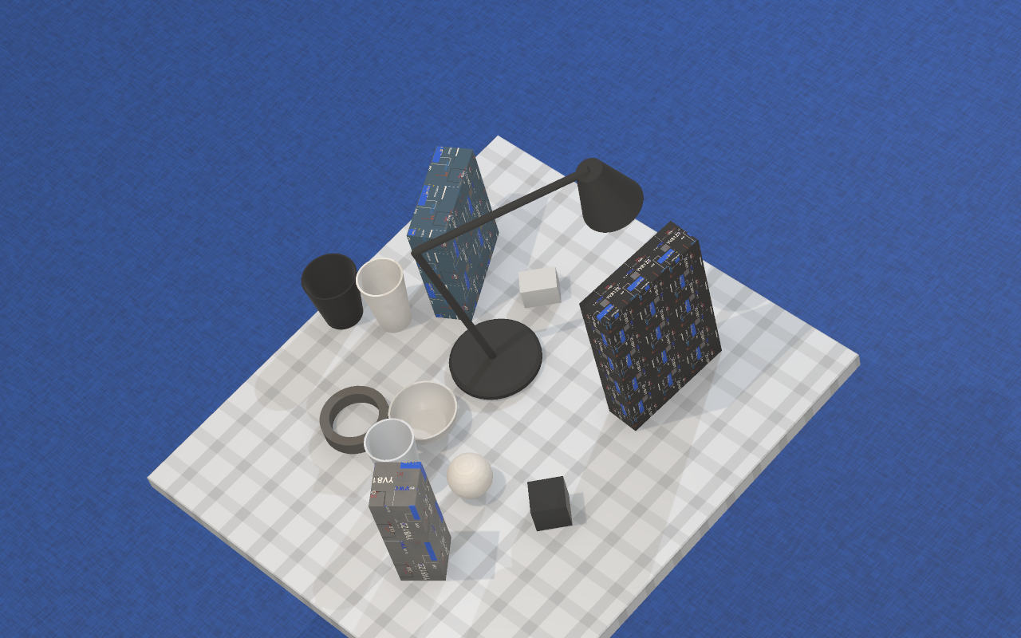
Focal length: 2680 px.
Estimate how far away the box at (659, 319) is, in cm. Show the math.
Real size ≈ 20.5 cm
Edges: (599, 374), (706, 277)
Apparent size = √((706 - 599)² + (374 - 277)²) = 144 px
Depth = focal length · real size / apparent size = 2680 · 20.5 / 144 = 381.5 cm
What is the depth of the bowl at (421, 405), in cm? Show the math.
Real size ≈ 9.2 cm
Edges: (403, 388), (448, 431)
Apparent size = √((448 - 403)² + (431 - 388)²) = 62 px
Depth = focal length · real size / apparent size = 2680 · 9.2 / 62 = 397.7 cm
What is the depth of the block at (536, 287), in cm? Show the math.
Real size ≈ 5.9 cm
Edges: (520, 290), (559, 284)
Apparent size = √((559 - 520)² + (290 - 284)²) = 39 px
Depth = focal length · real size / apparent size = 2680 · 5.9 / 39 = 405.4 cm
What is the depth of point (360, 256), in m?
4.97
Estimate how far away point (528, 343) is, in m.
3.98
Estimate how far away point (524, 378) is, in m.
3.94
